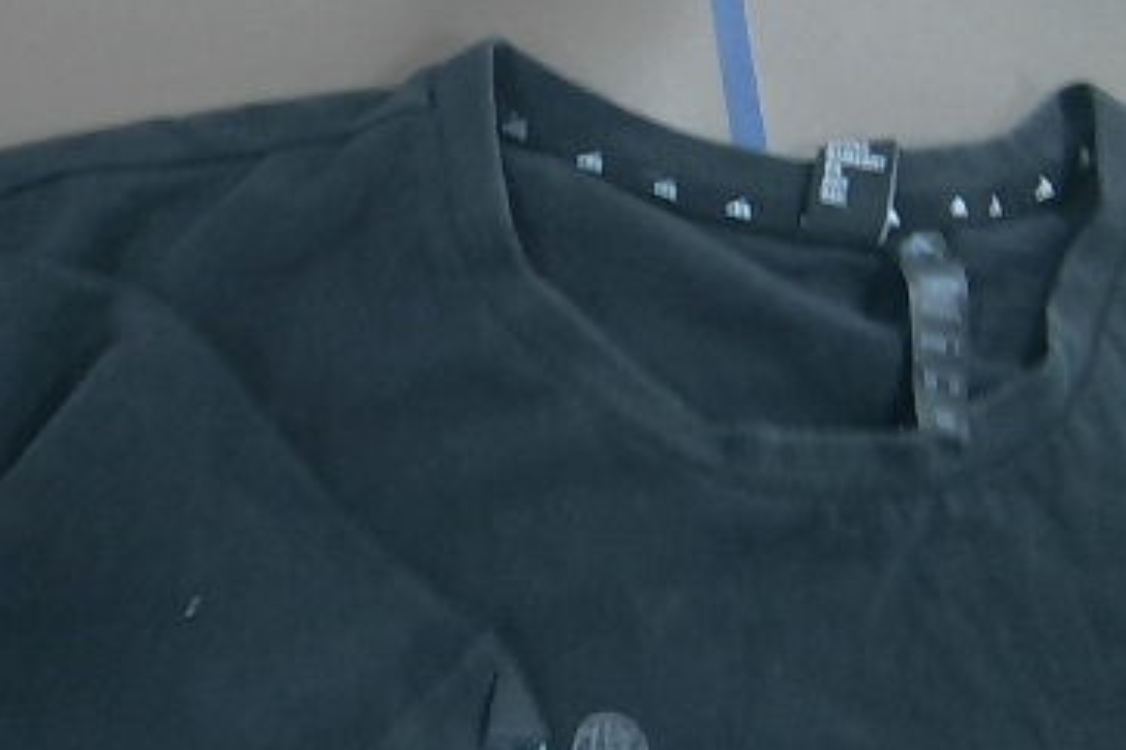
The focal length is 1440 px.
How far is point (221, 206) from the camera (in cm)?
33.8
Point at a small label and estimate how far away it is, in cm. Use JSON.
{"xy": [851, 190], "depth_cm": 38.0}
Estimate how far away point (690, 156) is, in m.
0.380
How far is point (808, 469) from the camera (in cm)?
34.3
